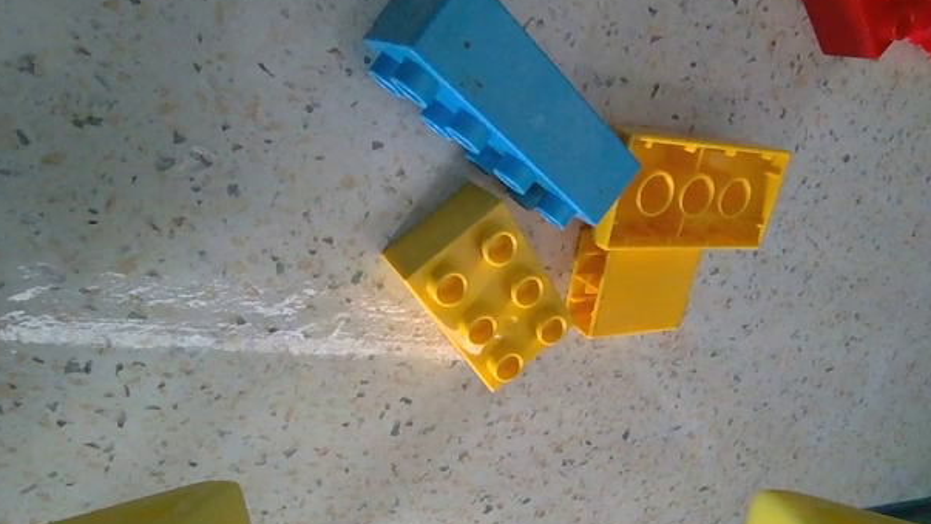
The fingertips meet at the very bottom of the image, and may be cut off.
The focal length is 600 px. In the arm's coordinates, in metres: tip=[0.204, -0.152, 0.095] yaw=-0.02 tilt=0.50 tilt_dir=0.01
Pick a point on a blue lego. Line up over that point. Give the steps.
Blue lego: at (450, 50)
Spot straight below the gripper: (343, 300)
Error right in the image ≈ 0.019 m
Error up in the image ≈ 0.063 m
Image right, in the arm's axes = (cos(yaw), sin(yaw)) = (cos(-0.02), sin(-0.02)) = (1.000, -0.020)
Image up, in the arm's axes = (-sin(yaw), cos(yaw)) = (0.020, 1.000)
Move = error right × image right + error up × image up = 0.019 × (1.000, -0.020) + 0.063 × (0.020, 1.000) = (0.020, 0.063) m
Target = tip + move = (0.204, -0.152) + (0.020, 0.063) = (0.224, -0.089) m
Length of the move = √(0.020² + 0.063²) = 0.066 m
Lined up already (within 0.02 m)? 0.066 ≥ 0.02, so no
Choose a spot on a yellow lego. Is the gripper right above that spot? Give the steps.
Yellow lego: at (467, 263)
Spot straight below the gripper: (343, 300)
Error right in the image ≈ 0.027 m
Error up in the image ≈ 0.013 m
Image right, in the arm's axes = (cos(yaw), sin(yaw)) = (cos(-0.02), sin(-0.02)) = (1.000, -0.020)
Image up, in the arm's axes = (-sin(yaw), cos(yaw)) = (0.020, 1.000)
Move = error right × image right + error up × image up = 0.027 × (1.000, -0.020) + 0.013 × (0.020, 1.000) = (0.027, 0.012) m
Target = tip + move = (0.204, -0.152) + (0.027, 0.012) = (0.231, -0.140) m
Length of the move = √(0.027² + 0.012²) = 0.030 m
Lined up (within 0.02 m)? 0.030 ≥ 0.02, so no
